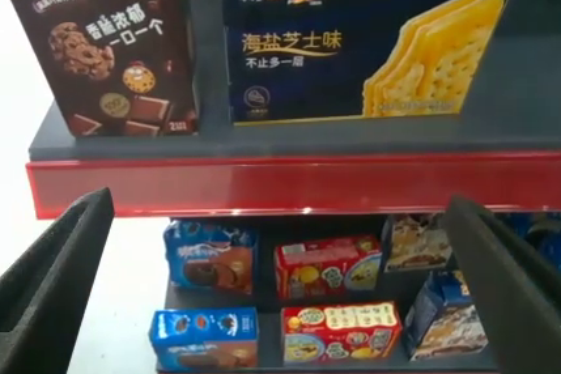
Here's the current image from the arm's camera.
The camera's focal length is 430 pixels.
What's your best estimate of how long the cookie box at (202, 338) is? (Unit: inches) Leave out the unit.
5.1

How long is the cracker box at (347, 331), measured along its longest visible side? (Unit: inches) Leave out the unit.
5.7

